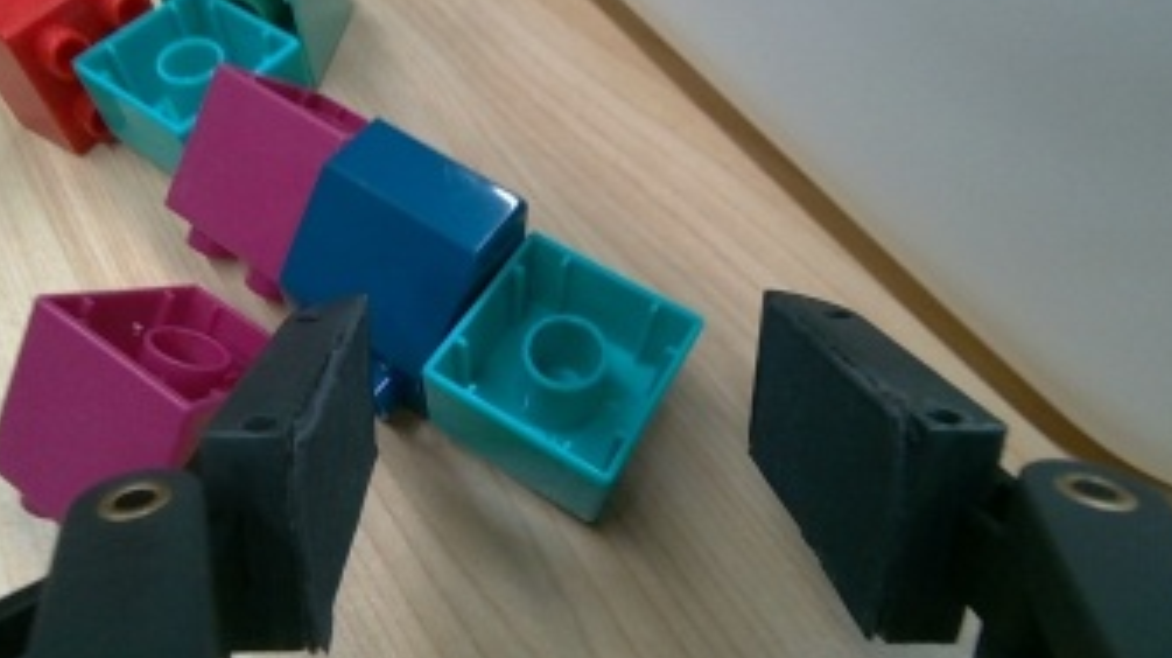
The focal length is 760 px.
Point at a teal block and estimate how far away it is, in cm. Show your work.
Location: (551, 369)
Edge pixels: (499, 464), (606, 271)
Size in the image = √((606 - 499)² + (464 - 271)²) = 221 px
Actual size ≈ 3.5 cm
Distance from the camera = focal length · actual size / size in the image = 760 · 3.5 / 221 = 12.0 cm
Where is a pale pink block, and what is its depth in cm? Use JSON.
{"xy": [271, 131], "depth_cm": 13.0}
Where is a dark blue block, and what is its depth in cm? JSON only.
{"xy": [407, 239], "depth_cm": 11.8}
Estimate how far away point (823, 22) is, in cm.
12.8
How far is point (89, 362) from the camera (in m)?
0.104
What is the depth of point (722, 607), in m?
0.116
